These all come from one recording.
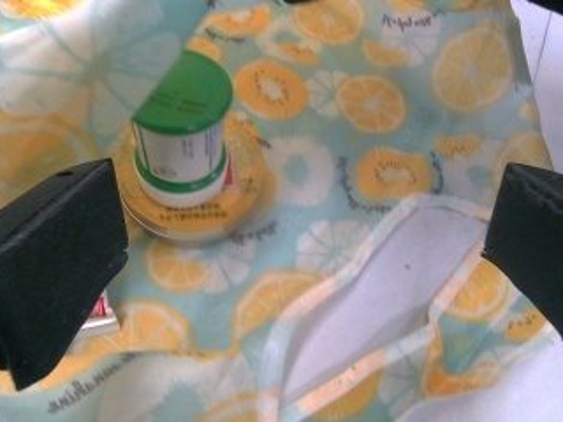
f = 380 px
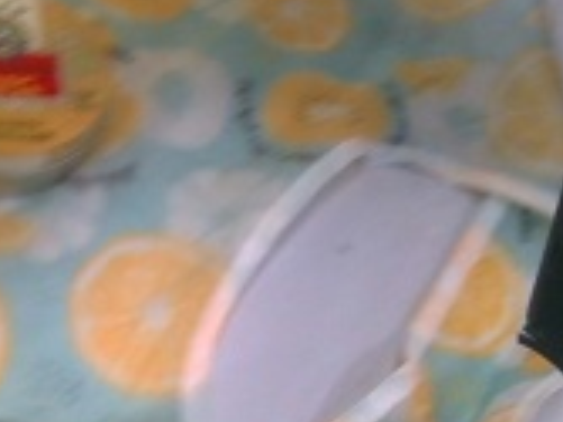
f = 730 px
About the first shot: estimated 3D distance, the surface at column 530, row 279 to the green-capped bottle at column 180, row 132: 4 inches
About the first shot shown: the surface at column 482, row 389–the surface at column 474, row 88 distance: 7 inches
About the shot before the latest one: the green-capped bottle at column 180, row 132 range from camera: 5 inches
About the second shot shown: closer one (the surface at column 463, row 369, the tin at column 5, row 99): the tin at column 5, row 99
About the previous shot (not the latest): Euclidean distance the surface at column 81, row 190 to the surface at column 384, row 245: 7 inches
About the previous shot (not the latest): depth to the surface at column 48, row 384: 4 inches
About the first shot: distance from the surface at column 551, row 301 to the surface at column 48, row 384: 5 inches
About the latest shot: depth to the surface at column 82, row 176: 9 inches
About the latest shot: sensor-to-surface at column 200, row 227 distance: 9 inches
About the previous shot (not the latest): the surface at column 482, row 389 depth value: 7 inches
